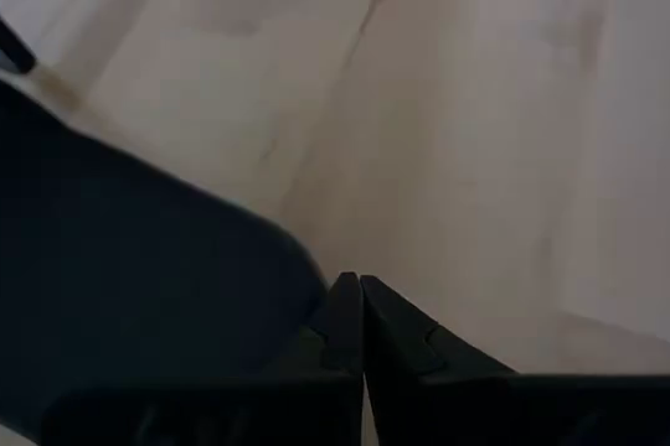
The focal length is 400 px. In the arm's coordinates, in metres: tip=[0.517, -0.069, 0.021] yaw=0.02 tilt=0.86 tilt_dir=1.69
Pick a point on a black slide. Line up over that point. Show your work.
Black slide: at (84, 248)
Going straight down, the gripper lands at: (360, 316)
Error right in the picture ≈ -0.102 m
Error up in the picture ≈ 0.029 m
Picture right, in the arm's axes = (cos(yaw), sin(yaw)) = (cos(0.02), sin(0.02)) = (1.000, 0.020)
Picture up, in the arm's axes = (-sin(yaw), cos(yaw)) = (-0.020, 1.000)
Move = error right · picture right + error up · picture up = -0.102 · (1.000, 0.020) + 0.029 · (-0.020, 1.000) = (-0.103, 0.027) m
New position = tip + move = (0.517, -0.069) + (-0.103, 0.027) = (0.414, -0.042) m
Distance to move = √((-0.103)² + 0.027²) = 0.106 m
Lined up before moving (within 0.02 m)? 0.106 ≥ 0.02, so no
